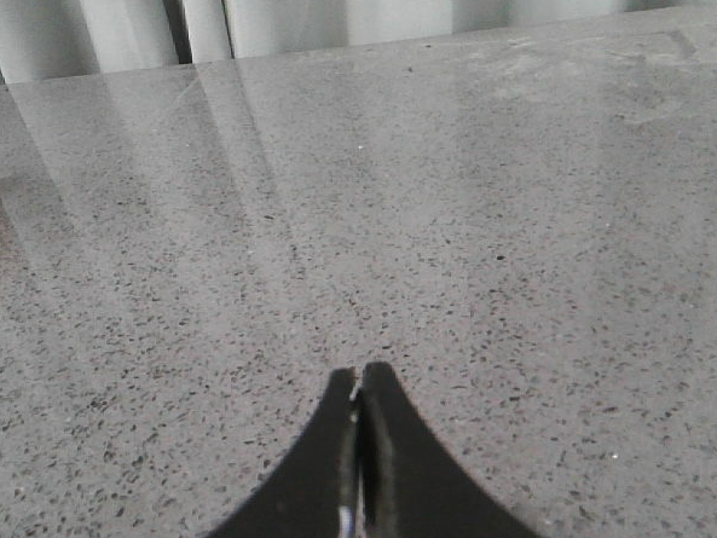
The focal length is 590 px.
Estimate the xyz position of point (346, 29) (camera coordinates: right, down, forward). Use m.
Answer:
(-0.012, -0.245, 0.601)

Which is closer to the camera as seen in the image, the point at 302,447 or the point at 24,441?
the point at 302,447

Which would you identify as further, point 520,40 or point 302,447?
point 520,40

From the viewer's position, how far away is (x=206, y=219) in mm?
320

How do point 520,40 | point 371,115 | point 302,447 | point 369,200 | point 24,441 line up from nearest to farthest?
point 302,447, point 24,441, point 369,200, point 371,115, point 520,40

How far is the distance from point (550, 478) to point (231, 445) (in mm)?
96

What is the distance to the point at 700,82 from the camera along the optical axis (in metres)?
0.392

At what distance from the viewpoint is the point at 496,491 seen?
16.4 cm

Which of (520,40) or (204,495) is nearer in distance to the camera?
(204,495)

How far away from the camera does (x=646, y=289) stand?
22.5 cm

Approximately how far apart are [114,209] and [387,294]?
0.188 m

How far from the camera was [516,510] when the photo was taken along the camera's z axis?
0.158 metres

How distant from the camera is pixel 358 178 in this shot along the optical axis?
33.9 cm

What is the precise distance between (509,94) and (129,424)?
0.337 meters

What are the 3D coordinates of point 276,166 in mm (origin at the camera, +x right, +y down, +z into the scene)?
(-51, -64, 369)

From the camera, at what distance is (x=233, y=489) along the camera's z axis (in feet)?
0.577

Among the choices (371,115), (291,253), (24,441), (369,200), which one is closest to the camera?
(24,441)

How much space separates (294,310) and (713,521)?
155 millimetres

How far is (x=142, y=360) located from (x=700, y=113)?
337 millimetres

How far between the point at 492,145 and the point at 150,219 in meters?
0.202

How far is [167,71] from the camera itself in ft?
1.946

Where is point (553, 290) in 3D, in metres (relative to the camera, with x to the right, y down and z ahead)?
(0.076, 0.008, 0.231)

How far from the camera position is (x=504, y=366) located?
0.660ft
